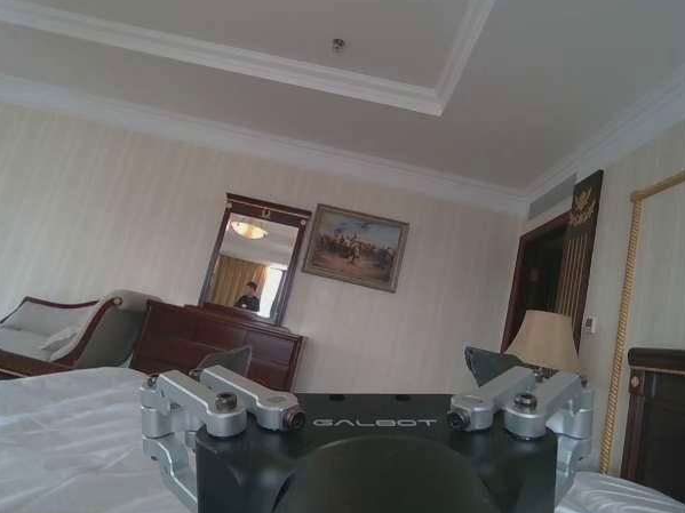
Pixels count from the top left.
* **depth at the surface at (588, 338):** 2.44 m
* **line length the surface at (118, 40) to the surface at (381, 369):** 3.07 m
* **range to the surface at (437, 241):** 3.83 m
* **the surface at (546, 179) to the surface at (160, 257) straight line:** 3.20 m
